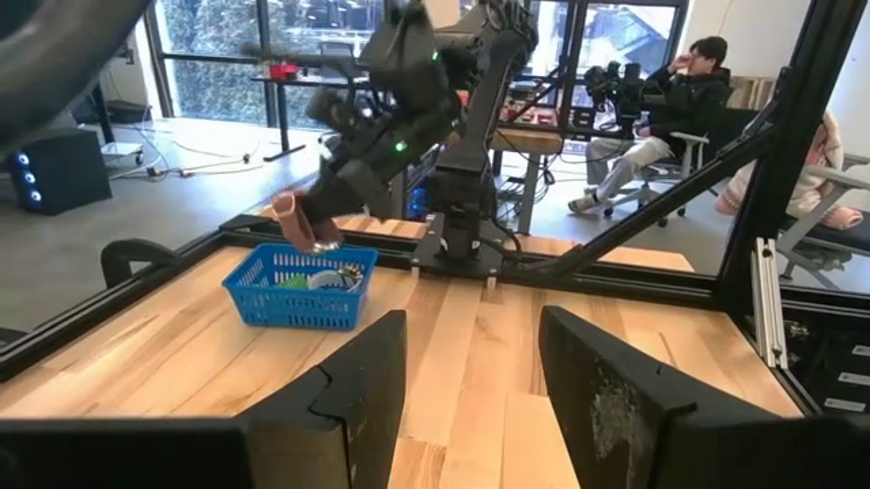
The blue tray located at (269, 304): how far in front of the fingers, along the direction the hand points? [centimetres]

33.4

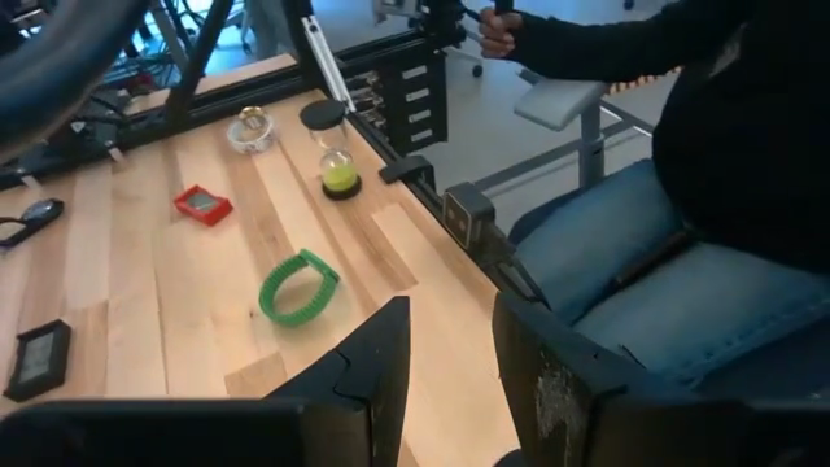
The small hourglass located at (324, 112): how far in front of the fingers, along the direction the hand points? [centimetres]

34.1

